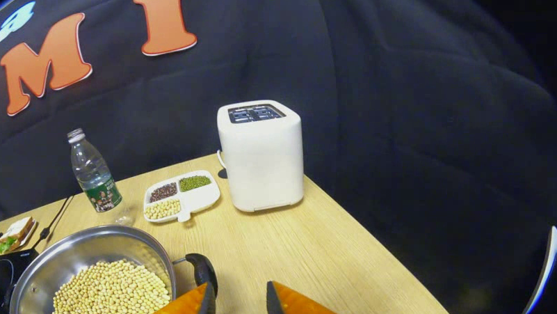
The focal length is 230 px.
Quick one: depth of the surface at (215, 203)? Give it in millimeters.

354 millimeters

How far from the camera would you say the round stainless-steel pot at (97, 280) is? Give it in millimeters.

168 millimeters

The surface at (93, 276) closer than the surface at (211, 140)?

Yes

